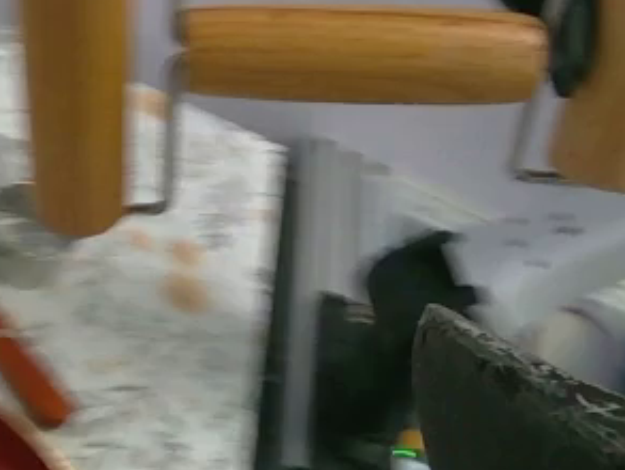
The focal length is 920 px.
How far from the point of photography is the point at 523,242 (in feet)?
1.884

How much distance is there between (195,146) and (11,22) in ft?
0.699

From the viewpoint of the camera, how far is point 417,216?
35.61 inches

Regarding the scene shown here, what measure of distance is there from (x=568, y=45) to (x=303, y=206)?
0.589 m

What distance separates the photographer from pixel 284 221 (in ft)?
2.667

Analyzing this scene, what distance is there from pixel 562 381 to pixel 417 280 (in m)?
0.475

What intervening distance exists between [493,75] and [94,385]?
0.415 metres

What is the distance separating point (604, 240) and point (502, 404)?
0.463 m

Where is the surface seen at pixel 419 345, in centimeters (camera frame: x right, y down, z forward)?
(1.6, 1.7, 15.1)

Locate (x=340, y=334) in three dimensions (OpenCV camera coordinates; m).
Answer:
(0.017, 0.075, 0.710)

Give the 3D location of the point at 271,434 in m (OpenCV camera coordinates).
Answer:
(-0.030, 0.135, 0.632)

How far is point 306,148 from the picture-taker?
0.892 m

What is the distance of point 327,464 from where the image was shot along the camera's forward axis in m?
0.626

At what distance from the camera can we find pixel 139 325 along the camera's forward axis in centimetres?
63.6

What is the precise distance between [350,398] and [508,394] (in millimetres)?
533

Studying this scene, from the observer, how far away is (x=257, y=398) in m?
0.647

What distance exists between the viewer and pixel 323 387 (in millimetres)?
661

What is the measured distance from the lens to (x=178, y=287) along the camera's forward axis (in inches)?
26.76
